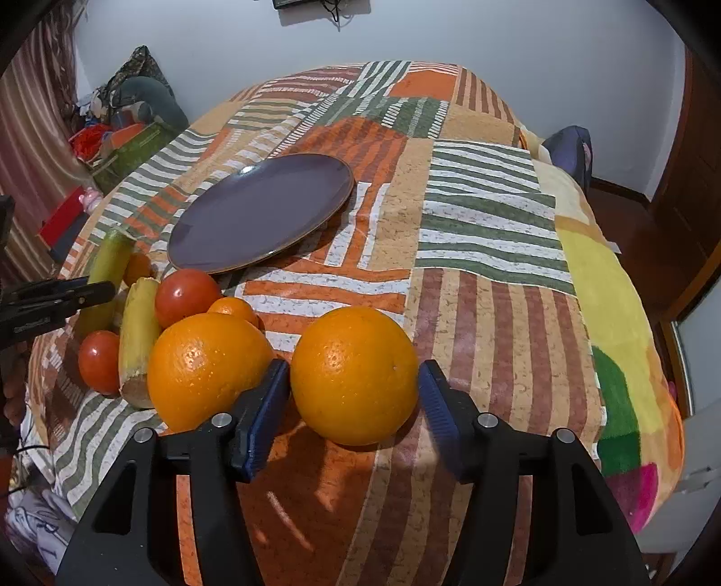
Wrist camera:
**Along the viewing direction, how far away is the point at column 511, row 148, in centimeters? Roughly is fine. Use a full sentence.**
The point at column 511, row 148 has a depth from the camera of 27 cm.

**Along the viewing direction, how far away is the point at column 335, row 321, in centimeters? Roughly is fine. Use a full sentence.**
The point at column 335, row 321 has a depth from the camera of 11 cm.

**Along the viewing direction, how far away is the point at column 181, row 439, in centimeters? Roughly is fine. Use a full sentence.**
The point at column 181, row 439 has a depth from the camera of 7 cm.

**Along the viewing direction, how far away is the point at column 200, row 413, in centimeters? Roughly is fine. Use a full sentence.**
The point at column 200, row 413 has a depth from the camera of 10 cm.

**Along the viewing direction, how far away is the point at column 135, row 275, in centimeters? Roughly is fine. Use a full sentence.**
The point at column 135, row 275 has a depth from the camera of 21 cm.

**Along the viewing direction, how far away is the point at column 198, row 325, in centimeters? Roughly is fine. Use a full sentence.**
The point at column 198, row 325 has a depth from the camera of 11 cm.

